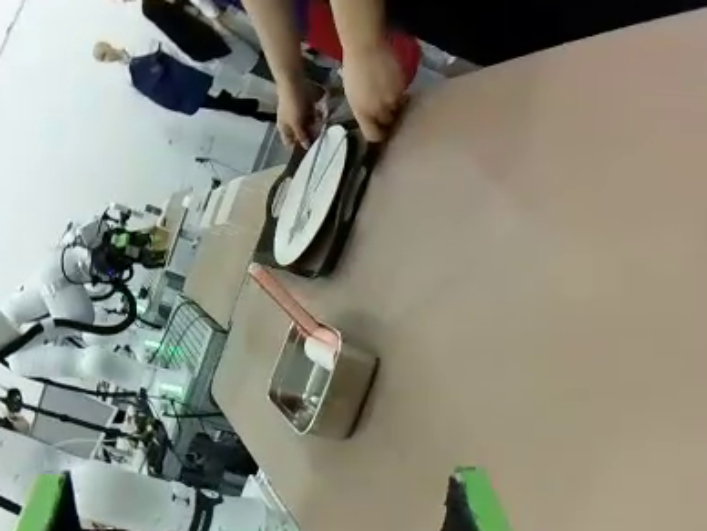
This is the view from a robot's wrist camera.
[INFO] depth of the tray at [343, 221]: 97.3 centimeters
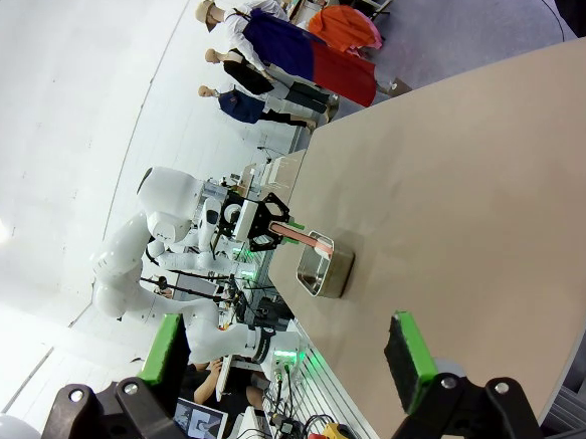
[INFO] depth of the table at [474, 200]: 45.7 centimeters
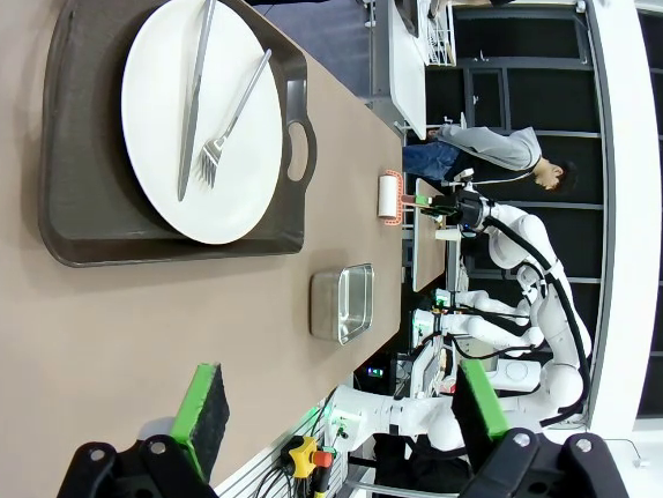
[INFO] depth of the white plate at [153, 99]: 32.4 centimeters
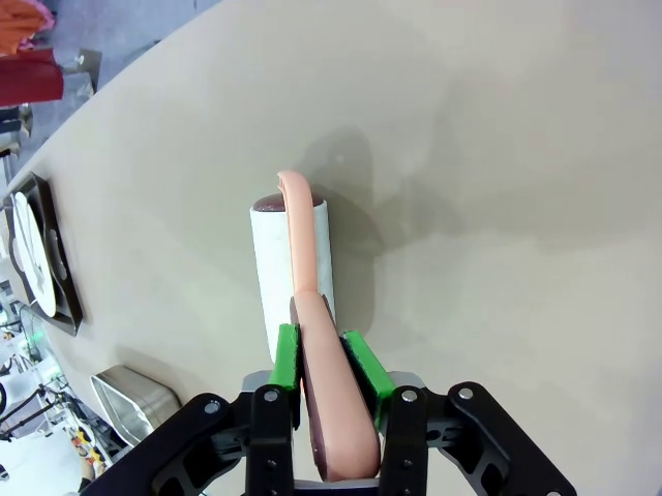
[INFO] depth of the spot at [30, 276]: 64.2 centimeters
